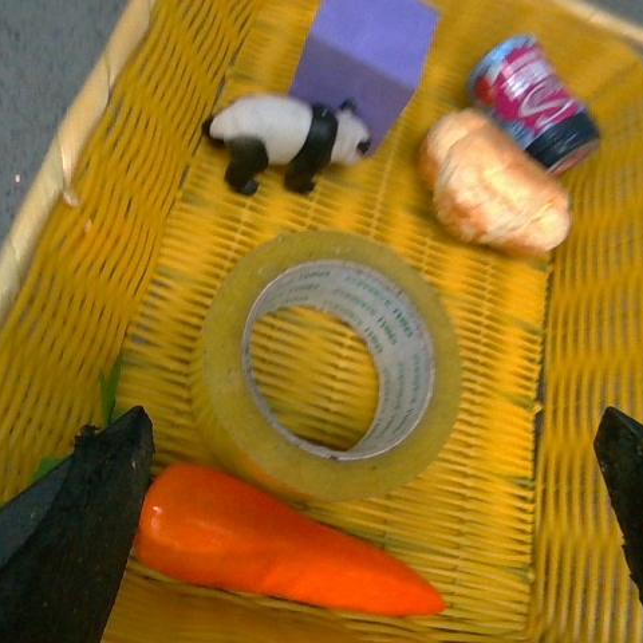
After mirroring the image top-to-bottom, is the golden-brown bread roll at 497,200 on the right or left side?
Right.
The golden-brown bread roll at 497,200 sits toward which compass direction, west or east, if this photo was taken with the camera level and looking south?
West.
